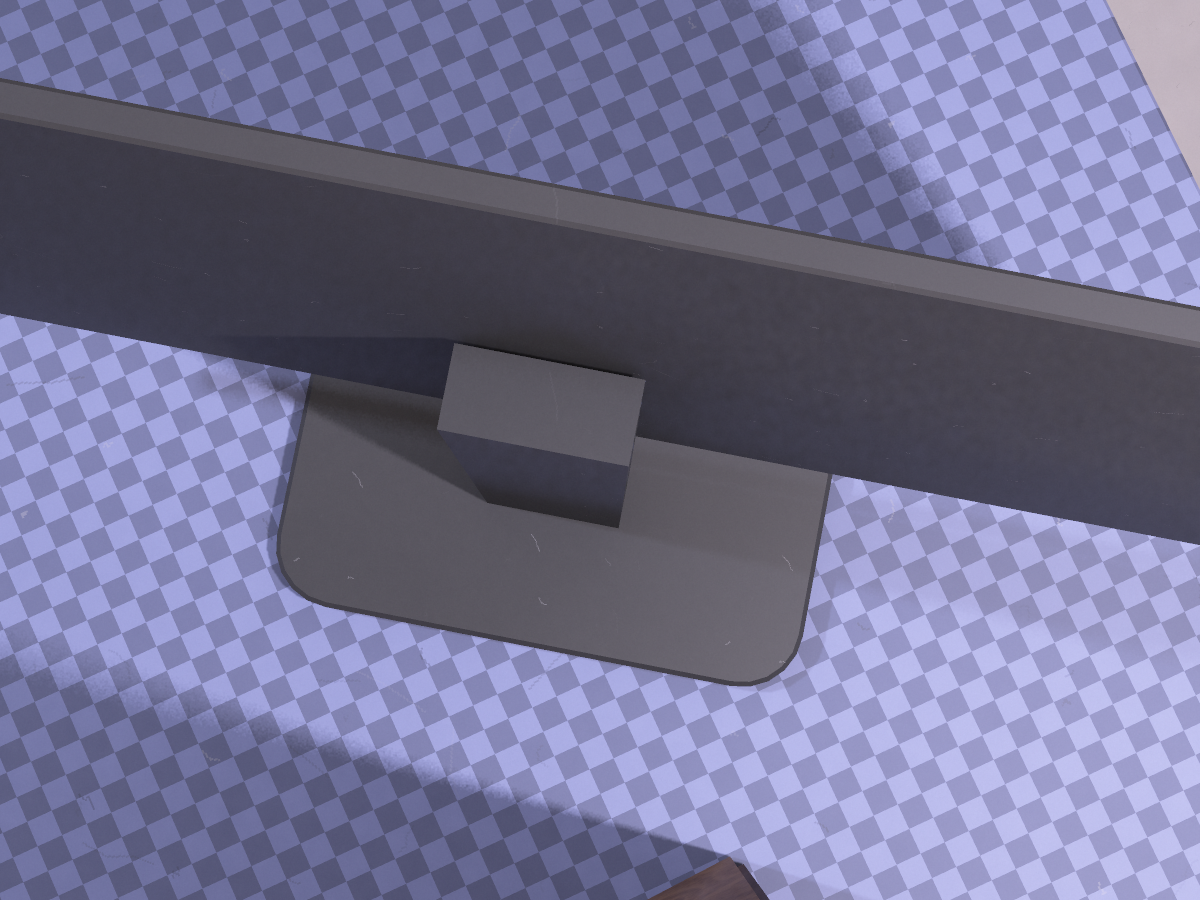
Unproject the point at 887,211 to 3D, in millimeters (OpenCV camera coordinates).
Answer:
(121, -101, 874)

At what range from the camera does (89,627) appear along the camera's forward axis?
0.85 m

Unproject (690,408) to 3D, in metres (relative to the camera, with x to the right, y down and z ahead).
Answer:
(0.028, -0.013, 0.638)

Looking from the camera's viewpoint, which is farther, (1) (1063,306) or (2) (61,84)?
(2) (61,84)

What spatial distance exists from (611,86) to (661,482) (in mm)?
171

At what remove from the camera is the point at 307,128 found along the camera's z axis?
87.7 cm

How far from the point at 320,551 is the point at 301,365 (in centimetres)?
14.3

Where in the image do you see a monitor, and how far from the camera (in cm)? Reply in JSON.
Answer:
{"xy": [576, 372], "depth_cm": 58.4}

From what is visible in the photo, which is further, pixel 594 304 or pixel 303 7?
pixel 303 7

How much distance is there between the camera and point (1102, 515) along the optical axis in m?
0.71

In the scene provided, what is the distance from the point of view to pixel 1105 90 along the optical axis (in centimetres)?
87.9

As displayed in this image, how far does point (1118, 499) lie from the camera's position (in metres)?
0.66

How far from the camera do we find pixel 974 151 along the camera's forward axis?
0.88 meters

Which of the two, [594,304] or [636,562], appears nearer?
[594,304]

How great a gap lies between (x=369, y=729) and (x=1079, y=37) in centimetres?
41.8

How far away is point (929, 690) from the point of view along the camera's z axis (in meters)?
0.85

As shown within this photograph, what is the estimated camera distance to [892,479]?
2.367 ft

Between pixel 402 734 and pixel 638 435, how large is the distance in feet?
0.63
